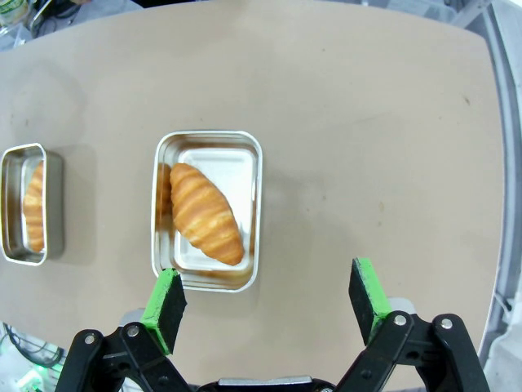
Prompt: Assess: is the croissant roll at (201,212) too wide for a finger spread of 17 centimeters?
1: Yes
2: No
Response: 2: No

Prompt: Going from the uncovered container at (227,155) to the croissant roll at (201,212), what are the camera-frame left/right, up/down and forward/back distances?
1: left: 3 centimeters, up: 7 centimeters and back: 4 centimeters
2: left: 3 centimeters, down: 7 centimeters and back: 4 centimeters
3: right: 3 centimeters, up: 7 centimeters and back: 4 centimeters
4: right: 3 centimeters, down: 7 centimeters and back: 4 centimeters
Response: 2: left: 3 centimeters, down: 7 centimeters and back: 4 centimeters

